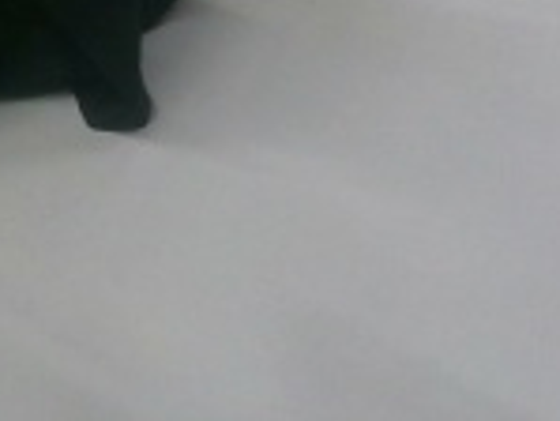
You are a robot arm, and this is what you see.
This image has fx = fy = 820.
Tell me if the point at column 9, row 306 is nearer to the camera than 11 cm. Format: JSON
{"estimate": false}

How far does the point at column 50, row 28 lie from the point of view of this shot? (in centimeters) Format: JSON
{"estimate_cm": 25.0}

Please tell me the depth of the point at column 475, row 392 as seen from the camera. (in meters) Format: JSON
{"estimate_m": 0.202}

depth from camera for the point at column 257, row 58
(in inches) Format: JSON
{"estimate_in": 11.5}

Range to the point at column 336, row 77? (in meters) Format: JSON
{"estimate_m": 0.287}

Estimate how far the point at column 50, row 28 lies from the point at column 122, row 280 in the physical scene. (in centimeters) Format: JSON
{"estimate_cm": 8.8}

